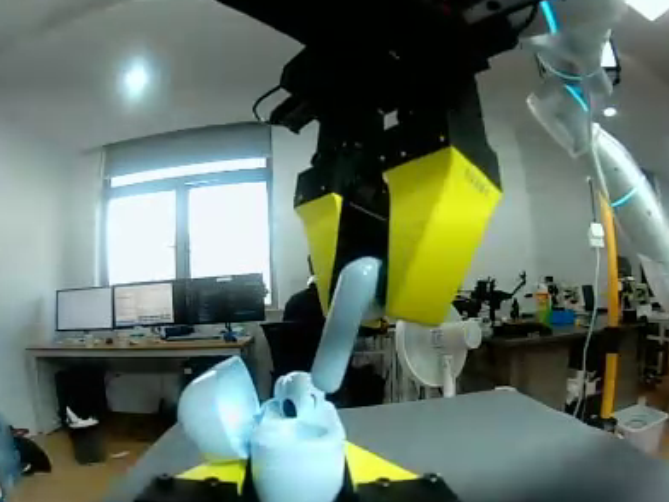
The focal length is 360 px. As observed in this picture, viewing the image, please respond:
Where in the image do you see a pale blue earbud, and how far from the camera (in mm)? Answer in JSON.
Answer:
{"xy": [345, 318], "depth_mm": 81}

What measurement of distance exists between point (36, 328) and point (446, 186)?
9.967ft

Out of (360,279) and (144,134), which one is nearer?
(360,279)

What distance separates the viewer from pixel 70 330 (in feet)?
7.183

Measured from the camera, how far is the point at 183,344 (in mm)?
1962

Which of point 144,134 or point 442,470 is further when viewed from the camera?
point 144,134

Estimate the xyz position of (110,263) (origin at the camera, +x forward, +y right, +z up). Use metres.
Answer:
(2.798, -2.013, -0.050)

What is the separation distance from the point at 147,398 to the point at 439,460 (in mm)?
2830

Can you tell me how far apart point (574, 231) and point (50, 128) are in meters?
4.742

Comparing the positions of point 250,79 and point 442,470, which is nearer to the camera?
point 442,470

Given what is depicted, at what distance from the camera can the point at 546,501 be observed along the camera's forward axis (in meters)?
0.248

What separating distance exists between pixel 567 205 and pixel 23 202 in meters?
4.661

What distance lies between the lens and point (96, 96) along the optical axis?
212.7 centimetres

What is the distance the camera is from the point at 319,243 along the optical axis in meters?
0.106

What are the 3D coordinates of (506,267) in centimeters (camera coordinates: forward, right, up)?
(281.0, 145.8, -8.9)

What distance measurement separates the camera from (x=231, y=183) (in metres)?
3.046

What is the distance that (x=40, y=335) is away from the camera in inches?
79.92

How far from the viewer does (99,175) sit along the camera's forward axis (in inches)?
110.60
